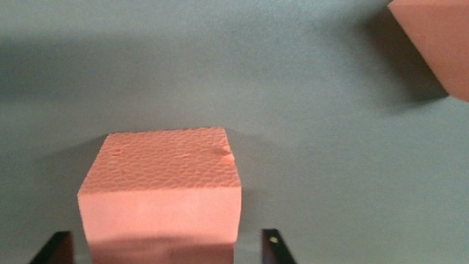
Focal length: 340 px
> Operator here: in the gripper camera, should I jog up or down to aim at the orange block at (159, 208)?
up
